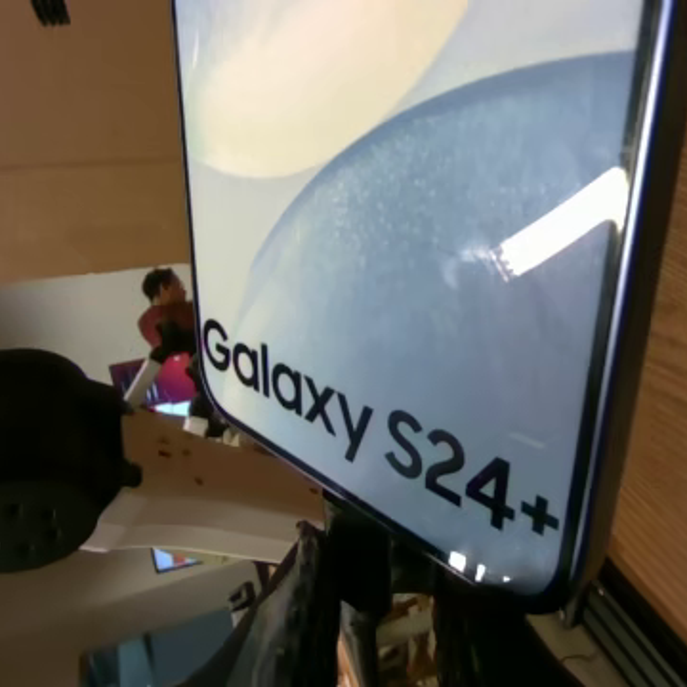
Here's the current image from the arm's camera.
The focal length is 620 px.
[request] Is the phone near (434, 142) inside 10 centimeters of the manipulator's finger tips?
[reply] Yes.
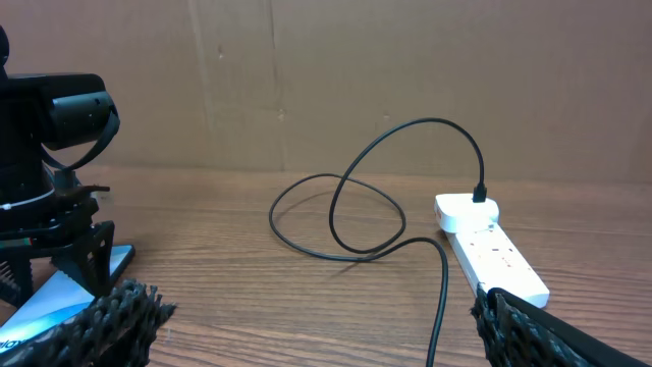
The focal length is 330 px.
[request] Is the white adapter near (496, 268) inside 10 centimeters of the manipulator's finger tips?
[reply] No.
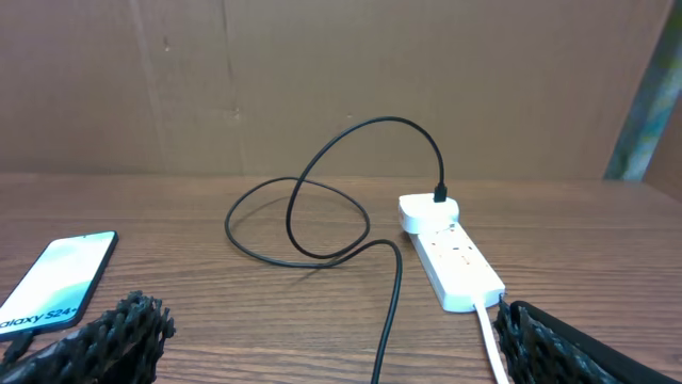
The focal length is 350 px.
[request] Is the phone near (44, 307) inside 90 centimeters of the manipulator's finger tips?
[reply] Yes.
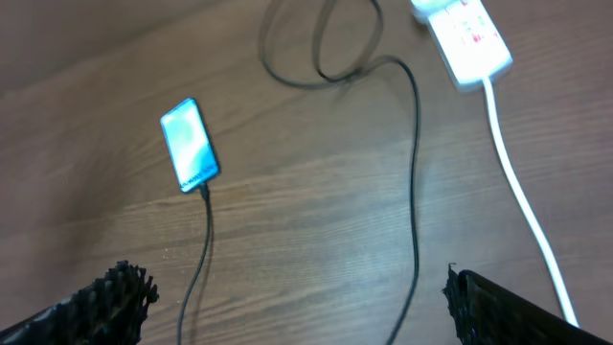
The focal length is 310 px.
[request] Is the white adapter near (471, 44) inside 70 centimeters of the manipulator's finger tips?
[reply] Yes.
